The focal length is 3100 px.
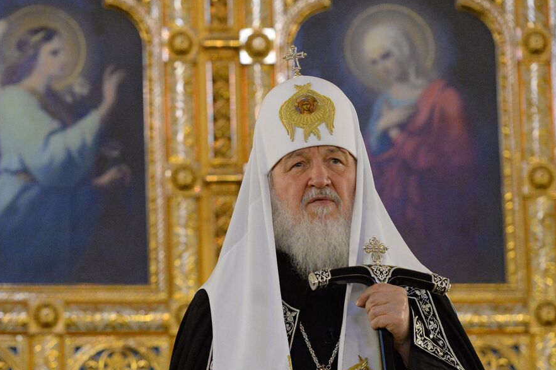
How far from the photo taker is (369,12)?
1618cm

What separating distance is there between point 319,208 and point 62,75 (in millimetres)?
5675

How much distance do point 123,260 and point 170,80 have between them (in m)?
0.99

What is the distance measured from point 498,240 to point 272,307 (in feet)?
19.2

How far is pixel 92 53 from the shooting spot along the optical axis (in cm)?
1591

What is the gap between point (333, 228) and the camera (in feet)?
33.8

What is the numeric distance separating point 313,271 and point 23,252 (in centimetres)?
561

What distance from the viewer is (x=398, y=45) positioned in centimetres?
1612

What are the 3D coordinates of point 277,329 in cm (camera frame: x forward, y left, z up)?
(998, 0, -47)

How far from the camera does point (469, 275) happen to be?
15.7m

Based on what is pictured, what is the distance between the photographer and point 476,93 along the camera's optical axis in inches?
635

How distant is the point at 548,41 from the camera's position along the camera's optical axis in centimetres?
1619

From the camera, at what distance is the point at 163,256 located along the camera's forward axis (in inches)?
613

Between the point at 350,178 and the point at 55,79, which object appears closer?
the point at 350,178

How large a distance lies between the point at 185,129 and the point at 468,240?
1.55 m

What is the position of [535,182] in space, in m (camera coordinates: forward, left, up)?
(15.88, -1.32, 0.01)

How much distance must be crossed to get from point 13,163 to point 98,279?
74 cm

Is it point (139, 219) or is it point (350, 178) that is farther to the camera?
point (139, 219)

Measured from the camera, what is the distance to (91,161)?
1572 centimetres

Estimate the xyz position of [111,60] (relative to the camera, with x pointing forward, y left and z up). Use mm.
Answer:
(15917, 854, 642)
